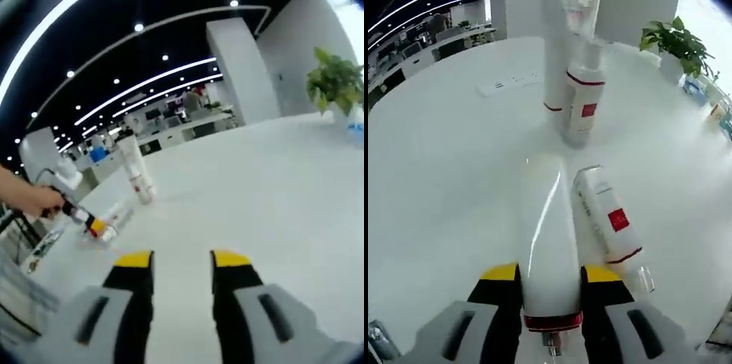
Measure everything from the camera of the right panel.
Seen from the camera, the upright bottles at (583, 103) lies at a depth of 13.2 centimetres.
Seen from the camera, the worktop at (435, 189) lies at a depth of 14.6 centimetres.
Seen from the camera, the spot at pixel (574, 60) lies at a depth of 10.1 centimetres.
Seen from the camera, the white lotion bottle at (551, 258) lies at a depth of 9.2 centimetres.
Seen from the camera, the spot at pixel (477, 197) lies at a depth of 14.6 centimetres.
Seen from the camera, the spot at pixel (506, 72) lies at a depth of 28.6 centimetres.
